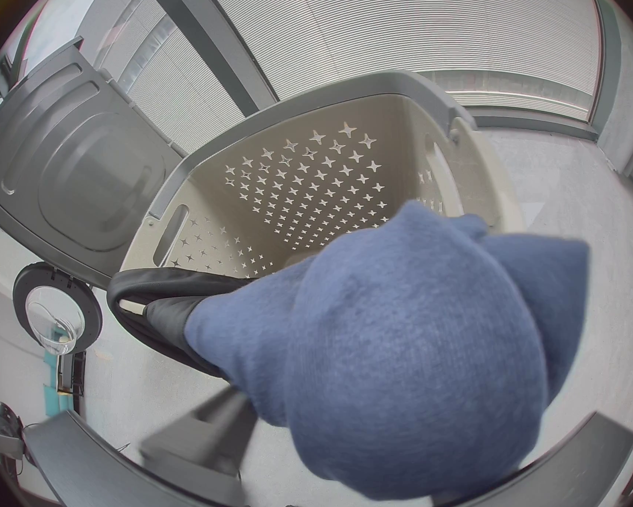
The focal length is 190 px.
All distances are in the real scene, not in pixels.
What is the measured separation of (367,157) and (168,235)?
326mm

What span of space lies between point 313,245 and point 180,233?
29.4cm

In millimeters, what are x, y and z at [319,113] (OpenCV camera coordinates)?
(2, -164, 196)

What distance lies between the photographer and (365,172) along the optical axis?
25.6 cm

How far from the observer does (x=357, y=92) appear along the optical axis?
6.50 inches

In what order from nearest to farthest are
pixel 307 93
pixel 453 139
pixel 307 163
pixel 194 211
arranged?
1. pixel 453 139
2. pixel 307 93
3. pixel 307 163
4. pixel 194 211

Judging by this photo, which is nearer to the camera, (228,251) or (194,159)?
(194,159)

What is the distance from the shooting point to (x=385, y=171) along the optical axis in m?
0.239

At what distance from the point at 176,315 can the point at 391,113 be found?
0.286 metres

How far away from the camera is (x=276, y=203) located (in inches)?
14.05

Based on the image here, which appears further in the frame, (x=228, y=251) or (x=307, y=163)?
(x=228, y=251)

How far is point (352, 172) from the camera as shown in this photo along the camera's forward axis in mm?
262

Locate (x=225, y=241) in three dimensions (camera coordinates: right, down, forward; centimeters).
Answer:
(-18.2, -2.5, 36.5)

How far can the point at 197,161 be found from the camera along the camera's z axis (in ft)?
0.901

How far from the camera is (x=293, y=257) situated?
20.58 inches

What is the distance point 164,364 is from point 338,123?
94.9 centimetres

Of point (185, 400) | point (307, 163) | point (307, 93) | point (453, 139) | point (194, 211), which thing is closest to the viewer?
point (453, 139)

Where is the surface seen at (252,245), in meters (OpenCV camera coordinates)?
(-0.144, -0.020, 0.423)

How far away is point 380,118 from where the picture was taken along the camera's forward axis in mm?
178

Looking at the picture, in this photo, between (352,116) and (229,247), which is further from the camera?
(229,247)

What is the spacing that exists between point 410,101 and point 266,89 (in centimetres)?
68.4

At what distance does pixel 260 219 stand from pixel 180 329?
0.992 ft

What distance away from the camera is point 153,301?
6.78 inches
